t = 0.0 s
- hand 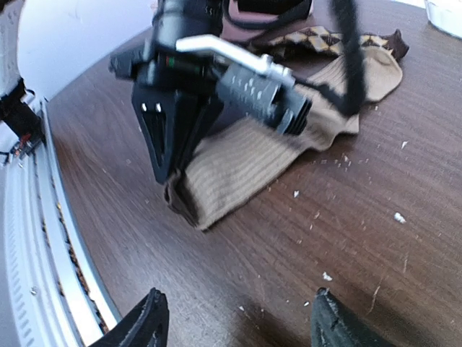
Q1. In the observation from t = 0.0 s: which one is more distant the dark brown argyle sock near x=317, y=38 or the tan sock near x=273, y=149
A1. the dark brown argyle sock

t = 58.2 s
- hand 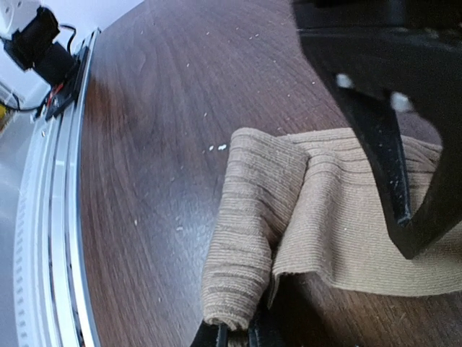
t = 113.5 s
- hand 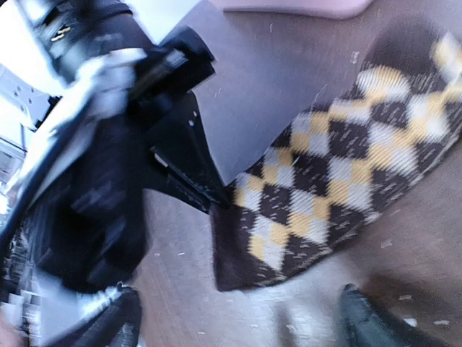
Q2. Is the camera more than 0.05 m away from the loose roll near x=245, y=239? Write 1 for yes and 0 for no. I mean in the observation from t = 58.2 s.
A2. 1

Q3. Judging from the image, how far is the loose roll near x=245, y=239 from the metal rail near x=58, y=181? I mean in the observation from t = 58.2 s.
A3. around 0.21 m

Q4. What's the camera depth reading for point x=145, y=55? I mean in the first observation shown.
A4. around 0.13 m

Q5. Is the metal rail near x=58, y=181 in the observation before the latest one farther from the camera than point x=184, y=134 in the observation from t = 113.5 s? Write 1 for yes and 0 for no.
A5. 1

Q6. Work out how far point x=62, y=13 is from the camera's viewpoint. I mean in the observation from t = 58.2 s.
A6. around 0.39 m

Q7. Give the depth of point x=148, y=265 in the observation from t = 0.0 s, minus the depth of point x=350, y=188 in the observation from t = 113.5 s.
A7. 0.05 m

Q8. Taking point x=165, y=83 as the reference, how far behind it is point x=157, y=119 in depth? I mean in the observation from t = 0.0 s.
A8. around 0.06 m

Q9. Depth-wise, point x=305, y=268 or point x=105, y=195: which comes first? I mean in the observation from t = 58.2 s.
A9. point x=305, y=268

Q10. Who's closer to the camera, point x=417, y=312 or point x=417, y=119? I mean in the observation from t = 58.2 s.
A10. point x=417, y=312

